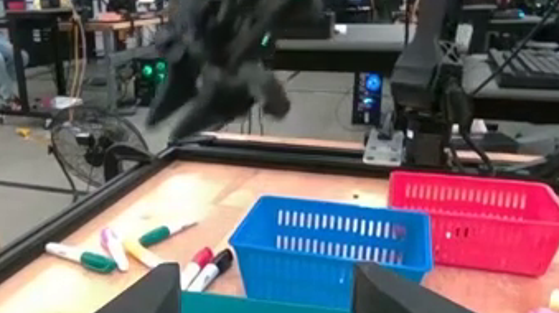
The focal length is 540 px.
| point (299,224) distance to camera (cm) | 51.9 |
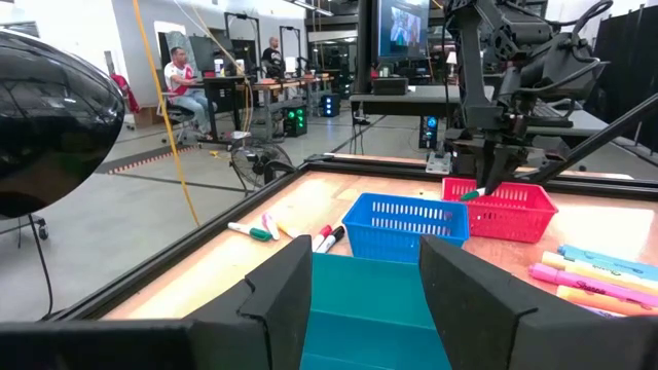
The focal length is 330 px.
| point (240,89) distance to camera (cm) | 346.4 |
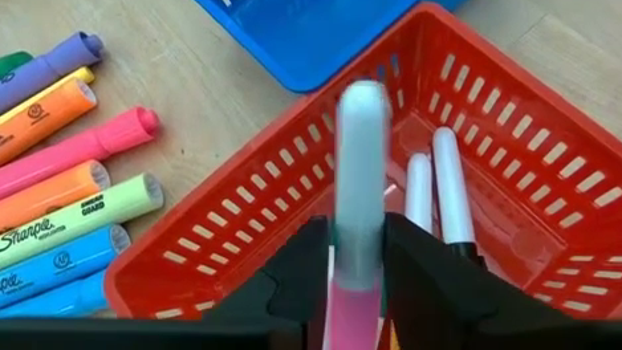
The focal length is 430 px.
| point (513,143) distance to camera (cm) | 16.0 |
